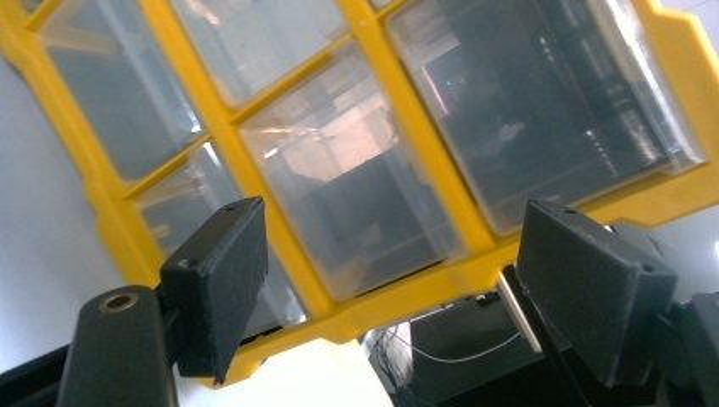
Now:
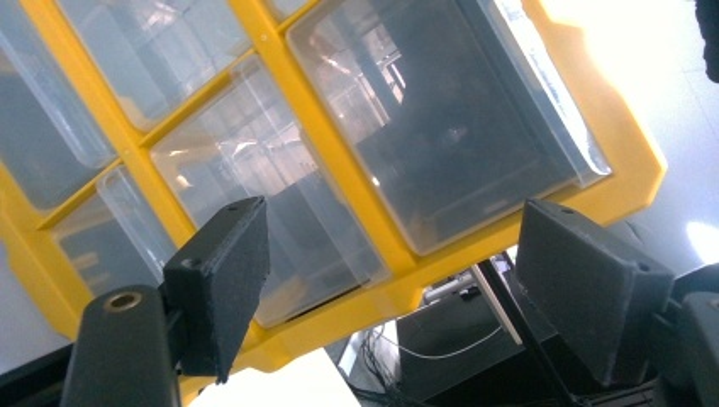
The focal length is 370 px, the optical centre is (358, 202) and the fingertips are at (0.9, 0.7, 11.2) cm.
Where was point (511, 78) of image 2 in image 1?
[607, 68]
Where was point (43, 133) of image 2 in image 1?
[136, 109]
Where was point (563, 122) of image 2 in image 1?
[662, 111]
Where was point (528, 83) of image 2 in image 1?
[629, 73]
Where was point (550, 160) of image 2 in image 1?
[641, 147]
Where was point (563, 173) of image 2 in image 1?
[654, 161]
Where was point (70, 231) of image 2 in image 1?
[152, 202]
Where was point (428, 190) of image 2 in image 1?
[511, 170]
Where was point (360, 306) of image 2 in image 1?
[437, 282]
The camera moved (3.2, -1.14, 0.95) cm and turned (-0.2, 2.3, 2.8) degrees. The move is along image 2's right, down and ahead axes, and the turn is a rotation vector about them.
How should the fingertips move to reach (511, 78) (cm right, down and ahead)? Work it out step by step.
Match in image 1: (607, 68)
Lens distortion: small
Without the rotation = (607, 68) rotated by (0.2, -2.3, -2.8) degrees = (580, 59)
Shift in x = 580 - 511 = 69 px
Pixels from centre = 580 - 358 = 222 px
Depth = (focal length · move right - pixels from centre · move ahead) / shift = (370 · 3.2 - 222 · 0.95) / 69 = (1184 - 210.9) / 69 = 973.1 / 69 = 14.1 cm
Right of the camera = (x - centre x) · depth / focal length = (511 - 358) · 14.1 / 370 = 5.8 cm
Down from the camera = (y - centre y) · depth / focal length = (78 - 202) · 14.1 / 370 = -4.7 cm
From the fingertips = (right, down, depth) - fingertips = (5.8, -4.7, 14.1) - (0.9, 0.7, 11.2) = (4.9, -5.4, 2.9) cm
Would the fingertips close on that exact spot? no
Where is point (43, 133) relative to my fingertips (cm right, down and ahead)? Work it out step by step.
Match in image 1: (136, 109)
Lens distortion: small
Without the rotation = (136, 109) rotated by (0.2, -2.3, -2.8) degrees = (111, 117)
Shift in x = 111 - 43 = 68 px
Pixels from centre = 111 - 358 = -247 px
Depth = (focal length · move right - pixels from centre · move ahead) / shift = (370 · 3.2 - (-247) · 0.95) / 68 = (1184 - (-234.65)) / 68 = 1418.65 / 68 = 20.9 cm
Right of the camera ≈ -18.0 cm
Down from the camera ≈ -4.0 cm
From the fingertips = (right, down, depth) - fingertips = (-18.0, -4.0, 20.9) - (0.9, 0.7, 11.2) = (-18.9, -4.7, 9.7) cm
Would the fingertips close on that exact spot? no
